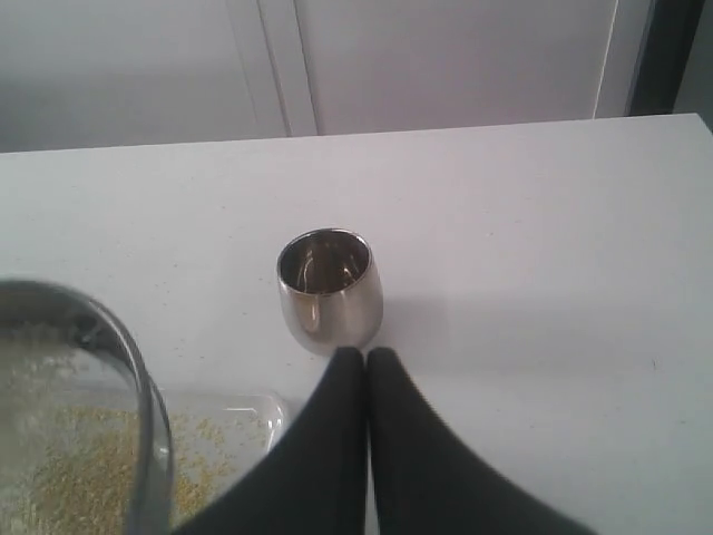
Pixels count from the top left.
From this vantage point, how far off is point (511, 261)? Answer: 470 millimeters
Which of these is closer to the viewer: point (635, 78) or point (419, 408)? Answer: Point (419, 408)
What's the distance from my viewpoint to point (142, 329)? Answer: 451 millimeters
